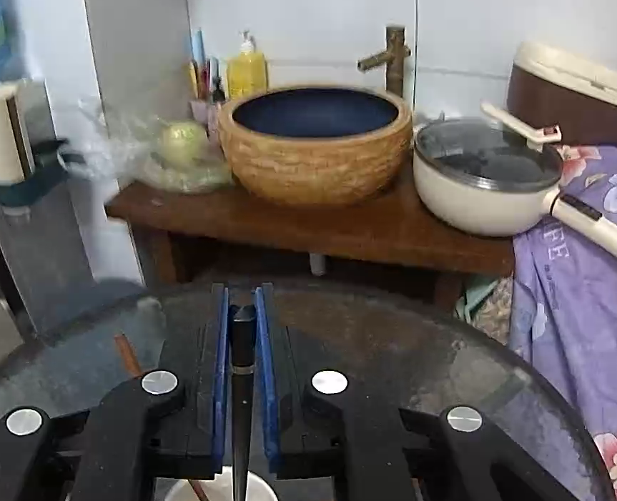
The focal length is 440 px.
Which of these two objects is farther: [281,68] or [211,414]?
[281,68]

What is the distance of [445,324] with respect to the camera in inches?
22.96

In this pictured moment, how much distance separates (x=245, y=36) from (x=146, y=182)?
1.441 feet

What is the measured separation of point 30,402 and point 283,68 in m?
0.951

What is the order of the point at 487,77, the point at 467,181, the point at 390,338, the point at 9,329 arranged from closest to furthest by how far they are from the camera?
the point at 390,338 < the point at 467,181 < the point at 9,329 < the point at 487,77

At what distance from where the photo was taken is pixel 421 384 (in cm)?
50.4

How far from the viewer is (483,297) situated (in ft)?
2.460

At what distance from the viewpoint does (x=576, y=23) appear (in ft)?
2.675

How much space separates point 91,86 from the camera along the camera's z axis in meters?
0.759

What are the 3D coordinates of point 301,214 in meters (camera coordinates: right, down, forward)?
(-0.013, -0.065, 0.805)

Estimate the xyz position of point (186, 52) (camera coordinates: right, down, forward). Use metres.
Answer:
(-0.318, -0.524, 1.052)

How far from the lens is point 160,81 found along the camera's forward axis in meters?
0.964

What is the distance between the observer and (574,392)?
0.586 metres

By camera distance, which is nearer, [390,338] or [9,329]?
[390,338]

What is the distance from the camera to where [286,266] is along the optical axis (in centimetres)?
112.0

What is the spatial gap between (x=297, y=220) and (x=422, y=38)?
554 millimetres

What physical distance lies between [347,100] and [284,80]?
216 millimetres
